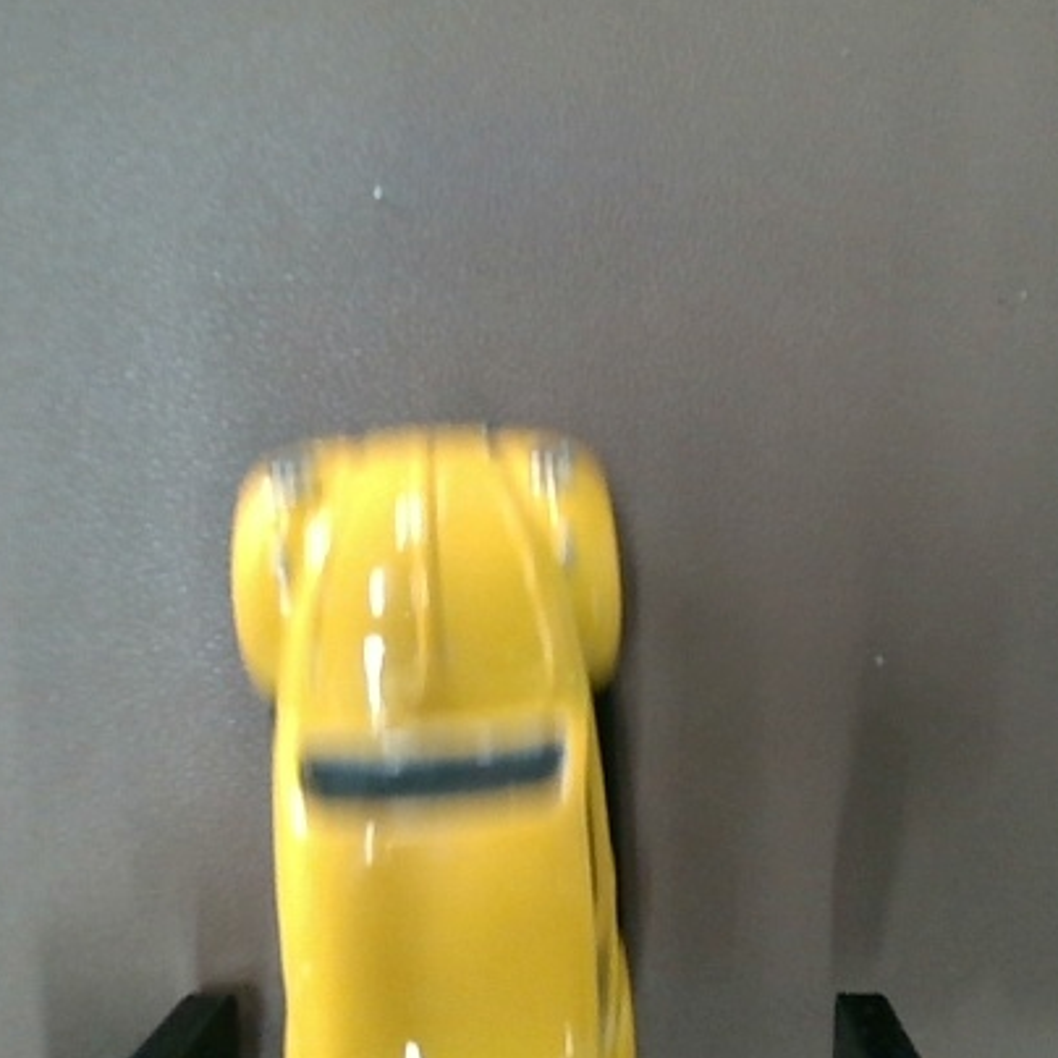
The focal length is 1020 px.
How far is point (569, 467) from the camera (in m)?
0.134
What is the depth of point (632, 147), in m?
0.137
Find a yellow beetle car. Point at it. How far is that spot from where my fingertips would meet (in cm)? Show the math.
Where the fingertips would meet: pixel (538, 1013), depth ≈ 16.4 cm
Yellow beetle car: pixel (428, 603), depth ≈ 11.5 cm
Forward = object depth - fingertip depth = 11.5 - 16.4 = -4.9 cm
Right of the fingertips ≈ -0.9 cm
Down from the fingertips ≈ -6.5 cm
Distance = √(forward² + right² + down²) = √((-4.9)² + (-0.9)² + (-6.5)²) = 8.2 cm
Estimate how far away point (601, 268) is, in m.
0.138
